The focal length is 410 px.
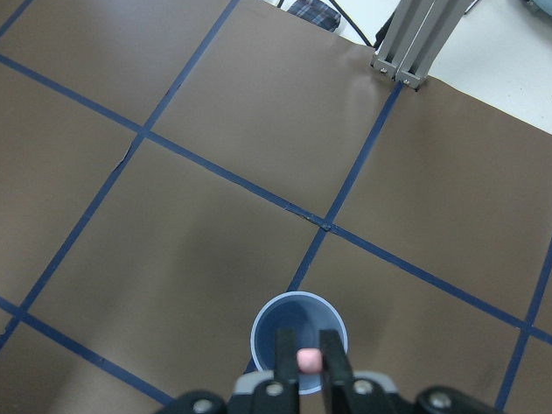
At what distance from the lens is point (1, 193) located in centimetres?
46.3

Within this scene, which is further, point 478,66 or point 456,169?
point 478,66

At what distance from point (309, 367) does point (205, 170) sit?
0.361 m

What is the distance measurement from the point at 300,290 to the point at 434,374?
16.2 cm

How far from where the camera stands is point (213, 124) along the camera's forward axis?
0.494m

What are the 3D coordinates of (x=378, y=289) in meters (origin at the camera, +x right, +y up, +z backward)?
(0.112, -0.090, -0.444)

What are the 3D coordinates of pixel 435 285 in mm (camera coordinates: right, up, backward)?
(175, -86, -446)

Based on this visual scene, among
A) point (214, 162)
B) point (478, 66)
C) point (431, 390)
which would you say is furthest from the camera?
point (478, 66)

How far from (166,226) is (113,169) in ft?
0.312

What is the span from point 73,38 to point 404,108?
1.416ft

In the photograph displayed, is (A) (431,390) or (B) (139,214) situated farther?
(B) (139,214)

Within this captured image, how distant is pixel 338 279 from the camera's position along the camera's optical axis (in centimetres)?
44.5

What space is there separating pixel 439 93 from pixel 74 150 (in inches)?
17.80

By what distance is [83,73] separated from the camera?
0.508m

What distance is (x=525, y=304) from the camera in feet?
1.455

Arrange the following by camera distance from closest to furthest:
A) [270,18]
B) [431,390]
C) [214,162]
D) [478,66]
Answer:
[431,390] → [214,162] → [270,18] → [478,66]

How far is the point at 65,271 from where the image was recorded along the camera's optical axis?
44.0cm

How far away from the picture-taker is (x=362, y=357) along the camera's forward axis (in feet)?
1.389

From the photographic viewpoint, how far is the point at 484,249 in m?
0.459

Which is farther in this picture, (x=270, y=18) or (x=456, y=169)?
(x=270, y=18)

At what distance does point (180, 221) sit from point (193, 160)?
0.075 m

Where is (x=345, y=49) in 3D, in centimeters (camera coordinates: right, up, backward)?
(9.1, 20.5, -52.9)

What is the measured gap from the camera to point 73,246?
448 mm
